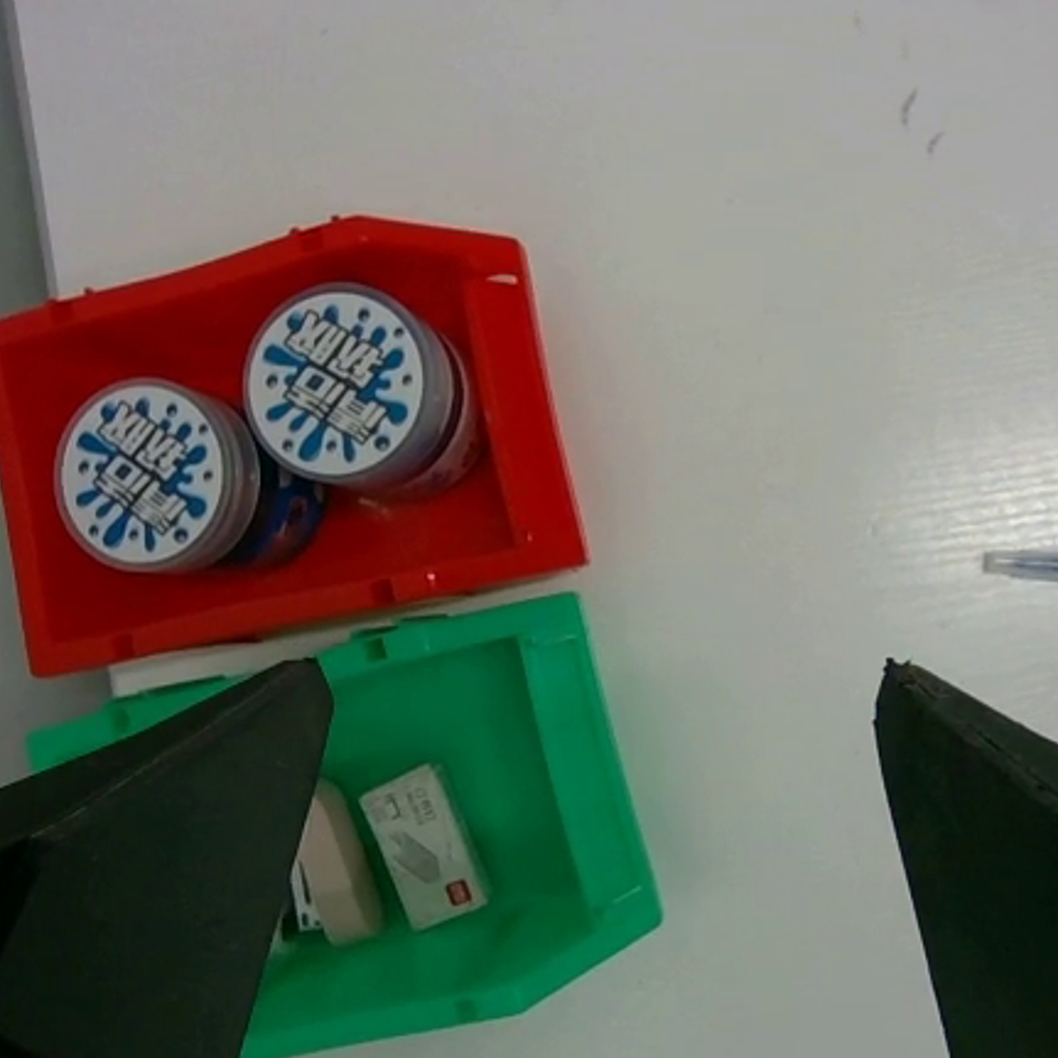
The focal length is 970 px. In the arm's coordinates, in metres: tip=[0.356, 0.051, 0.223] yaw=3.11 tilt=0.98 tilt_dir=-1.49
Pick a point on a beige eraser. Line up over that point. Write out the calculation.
Beige eraser: at (344, 897)
Where the gripper would land: (703, 669)
Gap right in the image ≈ -0.128 m
Gap up in the image ≈ -0.081 m
Image right, in the arm's axes = (cos(yaw), sin(yaw)) = (cos(3.11), sin(3.11)) = (-1.000, 0.032)
Image up, in the arm's axes = (-sin(yaw), cos(yaw)) = (-0.032, -1.000)
Move = gap right · image right + gap up · image up = -0.128 · (-1.000, 0.032) + (-0.081) · (-0.032, -1.000) = (0.131, 0.077) m
Target = tip + move = (0.356, 0.051) + (0.131, 0.077) = (0.487, 0.128) m
Length of the move = √(0.131² + 0.077²) = 0.152 m
Lined up to begin with (within 0.02 m)? 0.152 ≥ 0.02, so no
